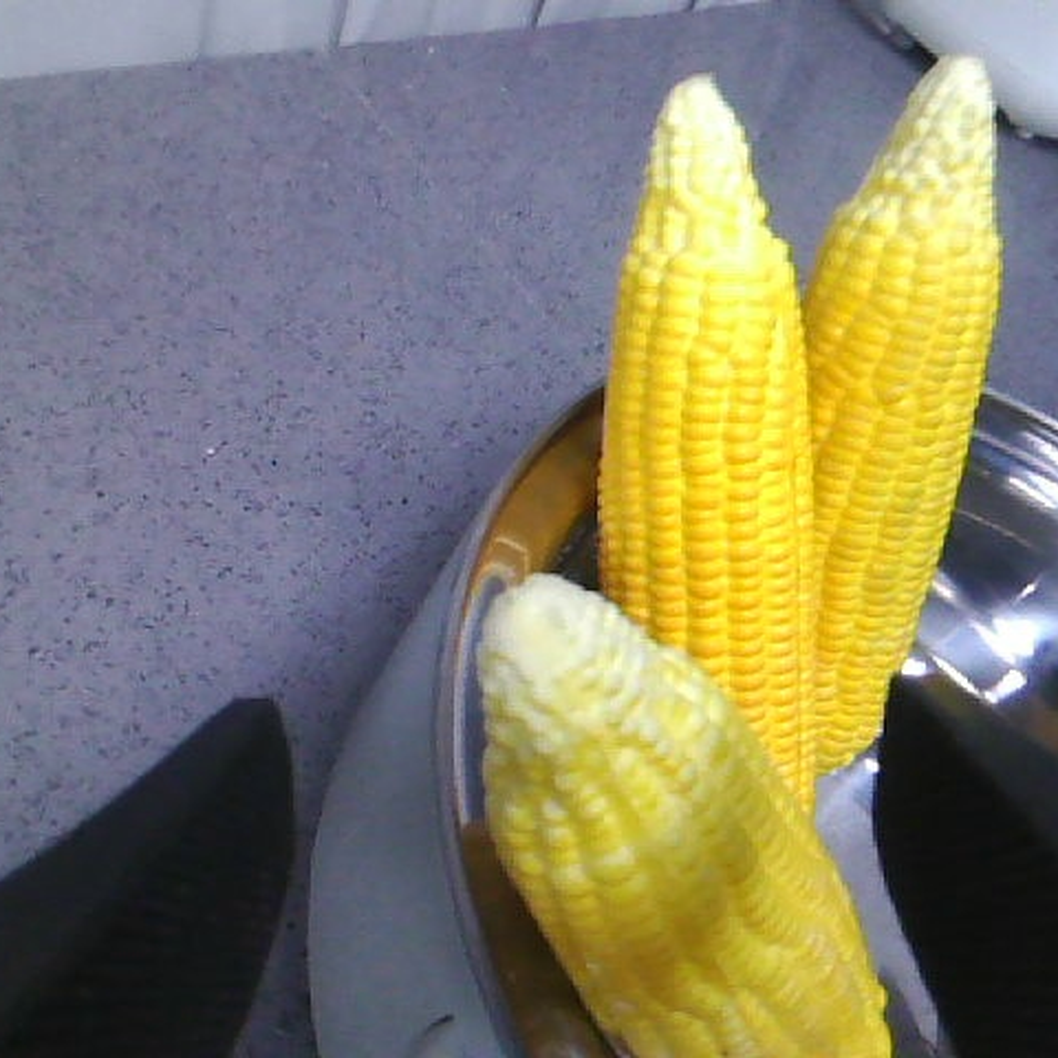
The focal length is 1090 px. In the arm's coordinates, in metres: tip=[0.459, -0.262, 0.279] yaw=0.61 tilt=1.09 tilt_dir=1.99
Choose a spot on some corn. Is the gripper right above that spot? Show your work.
Corn: at (675, 876)
Going straight down, the gripper lands at: (356, 999)
Error right in the picture: about 0.025 m
Error up in the picture: about -0.001 m
Picture right, in the arm's axes = (cos(yaw), sin(yaw)) = (cos(0.61), sin(0.61)) = (0.820, 0.573)
Picture up, in the arm's axes = (-sin(yaw), cos(yaw)) = (-0.573, 0.820)
Move = error right * picture right + error up * picture up = 0.025 * (0.820, 0.573) + (-0.001) * (-0.573, 0.820) = (0.021, 0.014) m
Goal = tip + move = (0.459, -0.262) + (0.021, 0.014) = (0.480, -0.248) m
Length of the move = sqrt(0.021^2 + 0.014^2) = 0.025 m
Lined up (within 0.02 m)? 0.025 >= 0.02, so no
